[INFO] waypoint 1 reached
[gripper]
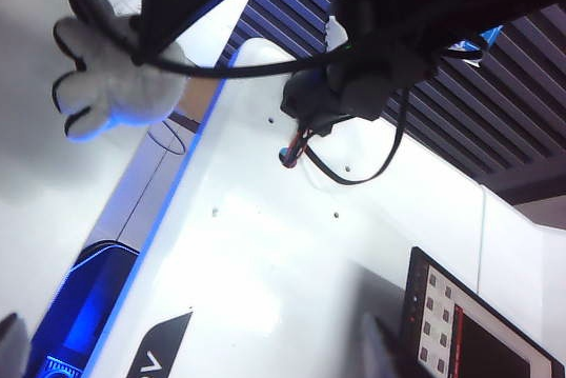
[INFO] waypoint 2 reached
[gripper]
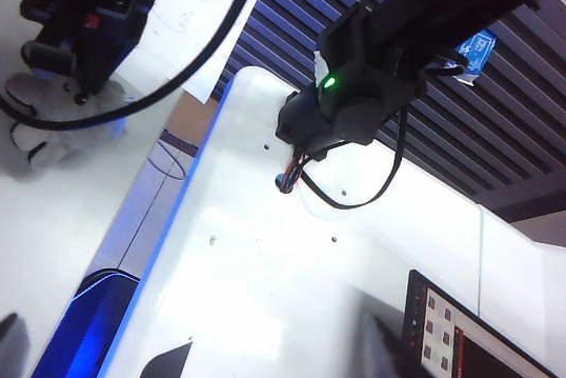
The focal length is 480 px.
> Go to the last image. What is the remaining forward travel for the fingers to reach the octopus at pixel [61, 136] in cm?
21.1 centimetres
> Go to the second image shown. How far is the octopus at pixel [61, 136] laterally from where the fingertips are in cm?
left by 11.0 centimetres
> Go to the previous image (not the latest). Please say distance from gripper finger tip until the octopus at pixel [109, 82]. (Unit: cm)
18.6 centimetres
